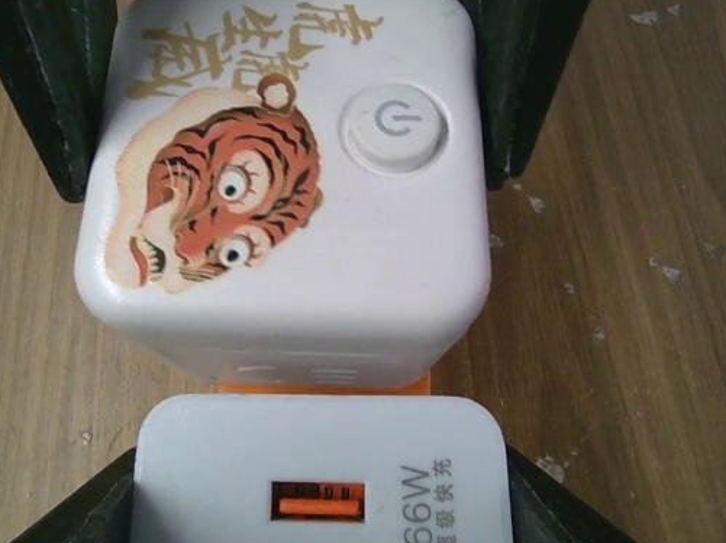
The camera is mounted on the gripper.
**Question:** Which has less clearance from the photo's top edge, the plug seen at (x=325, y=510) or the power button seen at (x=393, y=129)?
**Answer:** the power button

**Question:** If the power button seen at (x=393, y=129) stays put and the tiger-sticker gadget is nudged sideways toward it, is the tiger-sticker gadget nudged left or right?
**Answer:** right

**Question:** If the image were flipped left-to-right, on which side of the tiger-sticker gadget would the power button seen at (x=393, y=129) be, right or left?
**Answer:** left

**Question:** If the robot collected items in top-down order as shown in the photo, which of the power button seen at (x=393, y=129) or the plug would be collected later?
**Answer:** the plug

